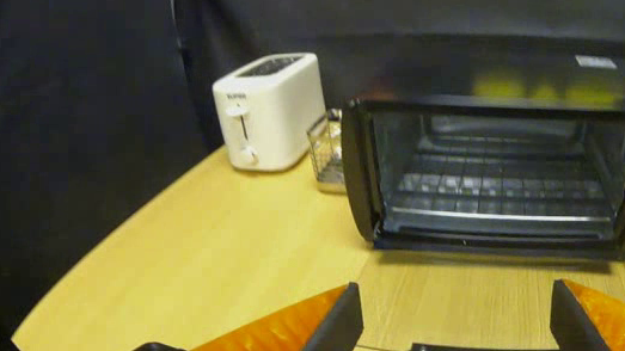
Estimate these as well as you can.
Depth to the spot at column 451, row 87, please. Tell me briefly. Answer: The z-distance from the camera to the spot at column 451, row 87 is 315 millimeters.
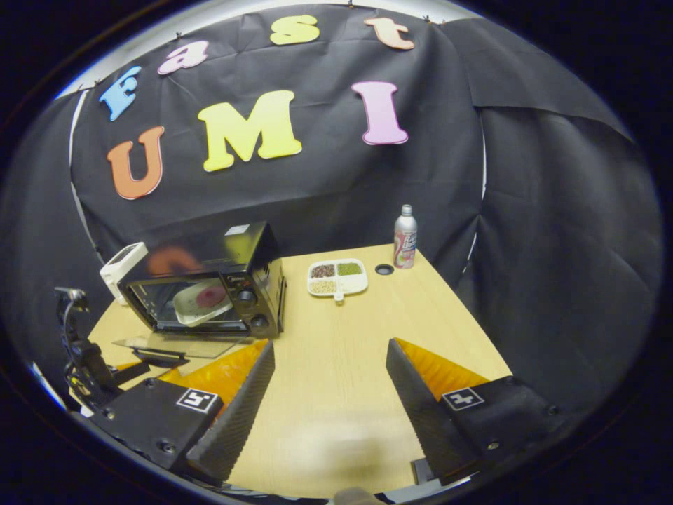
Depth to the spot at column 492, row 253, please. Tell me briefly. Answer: The z-distance from the camera to the spot at column 492, row 253 is 754 millimeters.
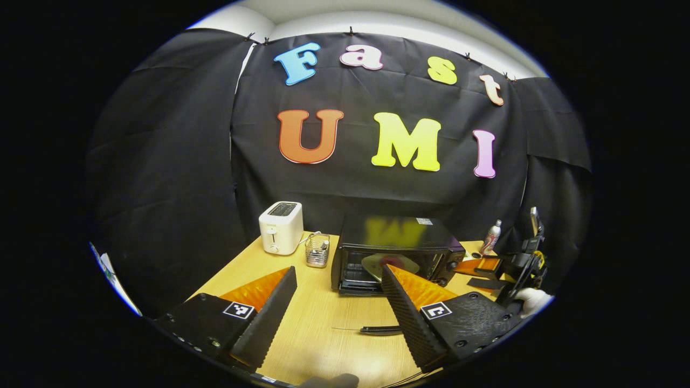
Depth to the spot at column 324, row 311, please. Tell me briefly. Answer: The z-distance from the camera to the spot at column 324, row 311 is 329 millimeters.
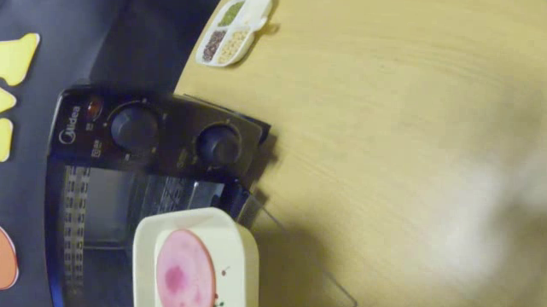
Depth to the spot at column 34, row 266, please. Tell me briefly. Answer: The z-distance from the camera to the spot at column 34, row 266 is 464 millimeters.
